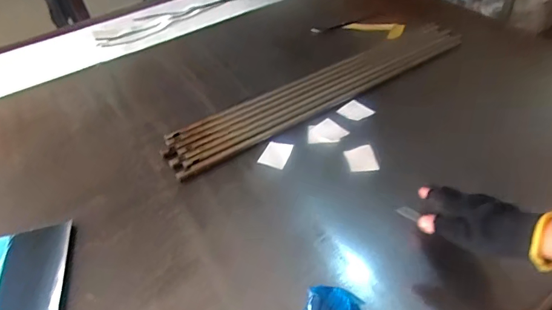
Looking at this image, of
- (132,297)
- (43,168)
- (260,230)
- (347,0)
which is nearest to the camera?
(132,297)

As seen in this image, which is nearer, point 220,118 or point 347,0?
point 220,118

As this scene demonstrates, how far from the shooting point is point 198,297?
0.532 meters

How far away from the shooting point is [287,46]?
1.016 meters

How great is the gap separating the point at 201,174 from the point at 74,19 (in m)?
1.329

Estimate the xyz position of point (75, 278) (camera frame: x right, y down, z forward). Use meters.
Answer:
(-0.291, 0.180, 0.562)

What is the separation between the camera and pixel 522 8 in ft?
5.050

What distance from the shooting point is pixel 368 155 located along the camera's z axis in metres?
0.670

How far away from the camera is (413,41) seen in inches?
34.84

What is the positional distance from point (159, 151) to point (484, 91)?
0.740 m

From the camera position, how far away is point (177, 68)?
895mm

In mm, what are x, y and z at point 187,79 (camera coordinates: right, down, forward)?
(-198, -170, 871)

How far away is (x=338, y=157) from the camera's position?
67.1cm

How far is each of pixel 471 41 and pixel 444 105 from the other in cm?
14.9

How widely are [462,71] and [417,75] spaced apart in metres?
0.127

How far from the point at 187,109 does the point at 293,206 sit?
342mm

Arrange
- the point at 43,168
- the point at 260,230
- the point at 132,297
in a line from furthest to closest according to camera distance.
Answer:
the point at 43,168
the point at 260,230
the point at 132,297

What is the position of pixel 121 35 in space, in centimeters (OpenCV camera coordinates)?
(-41.5, -32.2, 104.2)

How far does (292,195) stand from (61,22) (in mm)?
1478

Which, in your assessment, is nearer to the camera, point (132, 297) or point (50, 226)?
point (132, 297)

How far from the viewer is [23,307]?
1.769 ft

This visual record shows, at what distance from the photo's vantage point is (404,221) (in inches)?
23.26
